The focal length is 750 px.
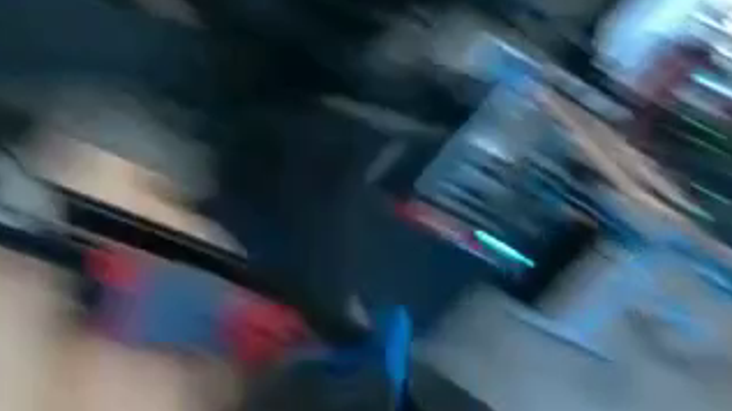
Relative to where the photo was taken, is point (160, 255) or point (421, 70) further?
point (160, 255)

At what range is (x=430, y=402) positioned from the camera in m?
0.086

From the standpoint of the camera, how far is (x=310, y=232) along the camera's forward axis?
209mm

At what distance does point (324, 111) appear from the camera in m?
0.209

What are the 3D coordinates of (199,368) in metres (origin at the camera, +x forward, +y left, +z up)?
(0.545, 0.126, -0.122)

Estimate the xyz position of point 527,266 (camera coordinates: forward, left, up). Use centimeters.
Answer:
(362.0, -76.8, -29.9)

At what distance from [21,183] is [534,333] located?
3.182 metres

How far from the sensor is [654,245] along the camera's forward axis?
3.505 m

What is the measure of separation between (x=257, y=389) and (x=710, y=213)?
392.2 centimetres

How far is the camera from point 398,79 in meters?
0.216

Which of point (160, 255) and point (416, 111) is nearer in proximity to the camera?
point (416, 111)

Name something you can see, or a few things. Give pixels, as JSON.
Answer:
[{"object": "cord", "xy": [396, 361]}]

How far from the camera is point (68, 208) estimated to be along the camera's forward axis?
56.5 cm

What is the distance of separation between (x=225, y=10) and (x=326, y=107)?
0.038 metres

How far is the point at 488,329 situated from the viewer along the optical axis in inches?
126.45

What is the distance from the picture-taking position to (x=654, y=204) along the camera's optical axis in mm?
3497

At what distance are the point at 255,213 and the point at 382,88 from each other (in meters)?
0.050
